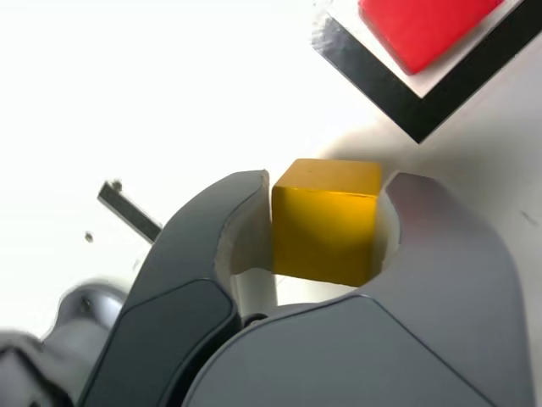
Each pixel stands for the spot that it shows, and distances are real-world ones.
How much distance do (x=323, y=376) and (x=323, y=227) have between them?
7.2 centimetres

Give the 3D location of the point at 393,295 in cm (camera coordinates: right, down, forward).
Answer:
(2.4, 1.7, 6.3)

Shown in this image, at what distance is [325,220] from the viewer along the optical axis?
0.390ft

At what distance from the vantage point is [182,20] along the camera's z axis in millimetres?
200

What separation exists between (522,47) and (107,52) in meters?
0.24

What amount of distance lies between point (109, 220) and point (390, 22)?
245 millimetres

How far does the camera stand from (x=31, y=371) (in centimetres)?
23.7

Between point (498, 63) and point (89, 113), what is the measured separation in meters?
0.26

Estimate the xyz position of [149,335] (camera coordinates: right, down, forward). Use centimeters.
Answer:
(-2.3, 2.6, 6.5)

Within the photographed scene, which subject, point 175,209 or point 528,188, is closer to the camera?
point 528,188

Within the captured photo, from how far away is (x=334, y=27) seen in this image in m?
0.18

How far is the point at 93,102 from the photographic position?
0.24 m

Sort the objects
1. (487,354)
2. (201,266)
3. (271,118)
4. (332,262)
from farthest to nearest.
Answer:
1. (271,118)
2. (332,262)
3. (201,266)
4. (487,354)

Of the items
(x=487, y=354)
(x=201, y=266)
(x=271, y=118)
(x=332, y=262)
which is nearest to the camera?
(x=487, y=354)

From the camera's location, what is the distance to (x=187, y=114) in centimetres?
22.1

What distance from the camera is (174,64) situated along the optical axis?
0.692ft

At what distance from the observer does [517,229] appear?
0.19 metres

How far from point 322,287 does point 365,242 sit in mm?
134

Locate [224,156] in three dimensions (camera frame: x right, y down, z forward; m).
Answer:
(-0.030, -0.032, 0.225)

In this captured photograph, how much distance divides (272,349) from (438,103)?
0.569 ft

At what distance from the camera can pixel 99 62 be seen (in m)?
0.23

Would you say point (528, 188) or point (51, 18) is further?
point (51, 18)

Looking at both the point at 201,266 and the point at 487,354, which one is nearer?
the point at 487,354
